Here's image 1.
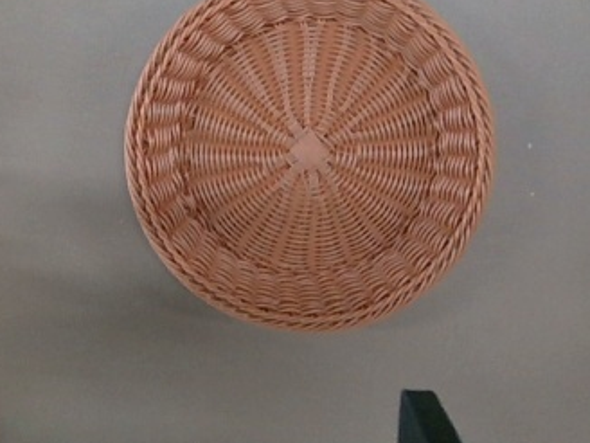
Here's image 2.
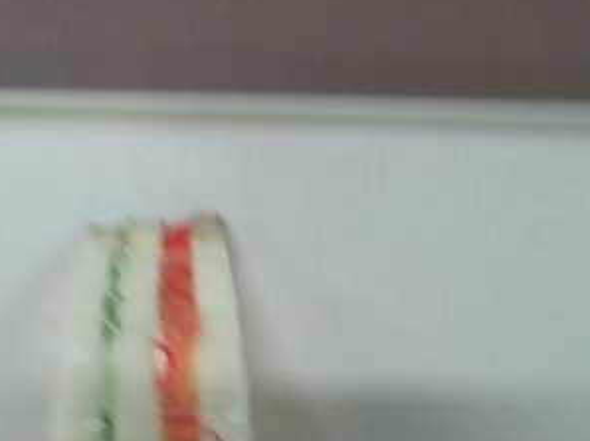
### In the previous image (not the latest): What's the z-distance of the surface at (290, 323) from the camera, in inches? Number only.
23

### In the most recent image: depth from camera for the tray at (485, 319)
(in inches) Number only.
11

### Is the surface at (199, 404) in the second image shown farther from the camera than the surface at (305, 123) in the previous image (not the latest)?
No.

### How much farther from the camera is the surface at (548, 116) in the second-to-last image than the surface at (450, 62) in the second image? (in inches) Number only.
13

